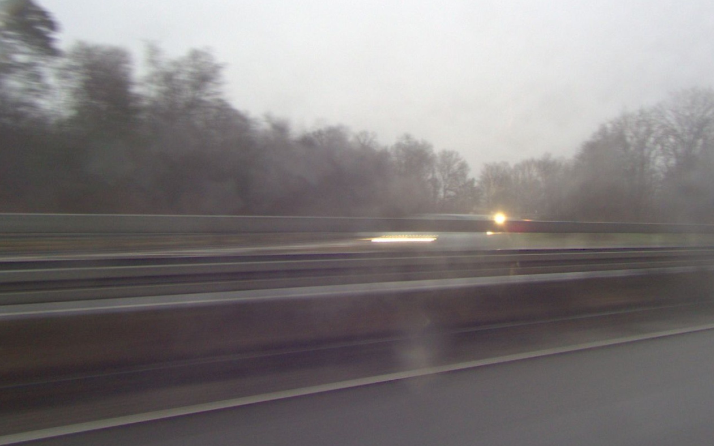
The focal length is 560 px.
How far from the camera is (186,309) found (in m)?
6.99

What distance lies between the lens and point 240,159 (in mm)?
45392

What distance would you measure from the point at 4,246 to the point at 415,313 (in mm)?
4634

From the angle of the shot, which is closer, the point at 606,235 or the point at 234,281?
the point at 234,281

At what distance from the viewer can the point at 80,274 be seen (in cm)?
547

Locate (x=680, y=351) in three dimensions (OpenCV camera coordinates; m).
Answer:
(3.70, 1.41, 6.44)

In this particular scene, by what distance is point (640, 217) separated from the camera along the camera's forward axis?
1091 centimetres

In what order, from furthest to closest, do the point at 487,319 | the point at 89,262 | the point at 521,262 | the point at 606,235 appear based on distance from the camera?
1. the point at 606,235
2. the point at 521,262
3. the point at 487,319
4. the point at 89,262

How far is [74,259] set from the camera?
19.8ft

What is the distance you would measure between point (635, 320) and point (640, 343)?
1310mm

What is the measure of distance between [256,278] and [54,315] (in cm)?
219

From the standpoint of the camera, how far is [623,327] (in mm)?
7606

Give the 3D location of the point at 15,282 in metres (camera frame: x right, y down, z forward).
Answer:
(-3.21, 0.54, 5.22)

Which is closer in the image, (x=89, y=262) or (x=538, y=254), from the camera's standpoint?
(x=89, y=262)

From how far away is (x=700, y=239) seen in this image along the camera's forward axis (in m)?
12.4

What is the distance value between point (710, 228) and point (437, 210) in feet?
25.5

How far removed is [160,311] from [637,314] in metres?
7.08

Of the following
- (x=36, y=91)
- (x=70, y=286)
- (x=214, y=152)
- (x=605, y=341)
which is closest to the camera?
(x=70, y=286)

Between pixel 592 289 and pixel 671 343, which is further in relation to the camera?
pixel 592 289

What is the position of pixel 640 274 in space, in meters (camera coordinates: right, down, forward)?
(6.10, 1.06, 12.06)

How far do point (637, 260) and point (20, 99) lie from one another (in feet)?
147

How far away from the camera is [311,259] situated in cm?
679

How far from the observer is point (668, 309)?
30.7ft
